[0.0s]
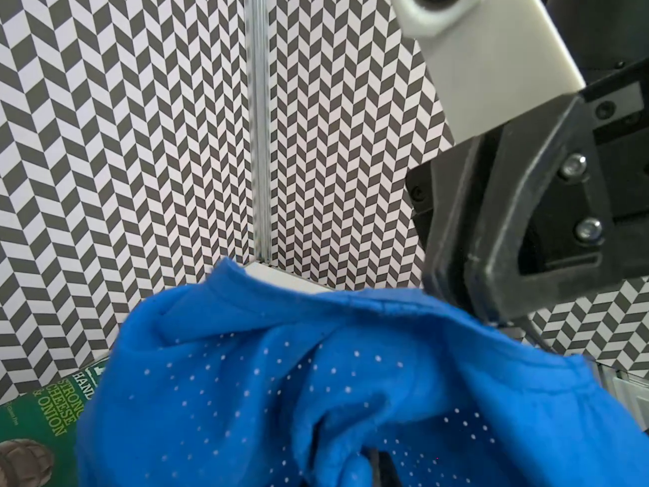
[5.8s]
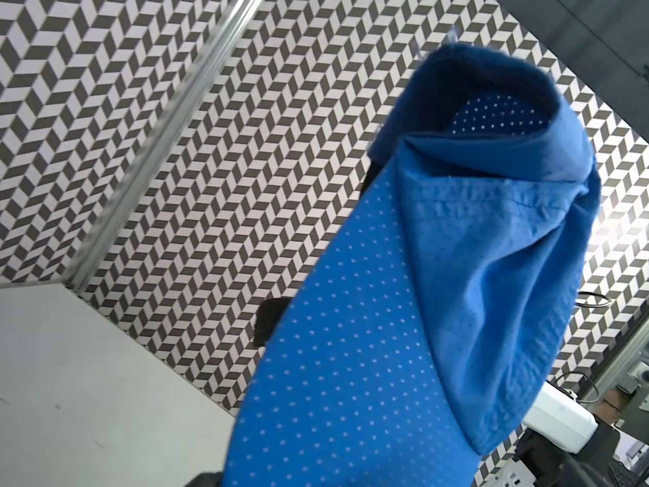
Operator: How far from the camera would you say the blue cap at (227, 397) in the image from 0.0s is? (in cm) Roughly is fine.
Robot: Approximately 7 cm.
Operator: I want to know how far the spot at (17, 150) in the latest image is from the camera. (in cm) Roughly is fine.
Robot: Approximately 55 cm.
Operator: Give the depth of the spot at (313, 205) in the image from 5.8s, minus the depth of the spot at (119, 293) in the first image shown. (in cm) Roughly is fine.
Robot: 19 cm.
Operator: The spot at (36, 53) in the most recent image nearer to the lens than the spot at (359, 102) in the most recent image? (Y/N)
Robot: Y.
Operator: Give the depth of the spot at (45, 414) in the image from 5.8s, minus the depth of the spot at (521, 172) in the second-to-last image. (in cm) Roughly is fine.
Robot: 39 cm.
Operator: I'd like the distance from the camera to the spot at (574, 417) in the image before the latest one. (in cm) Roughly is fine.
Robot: Approximately 8 cm.
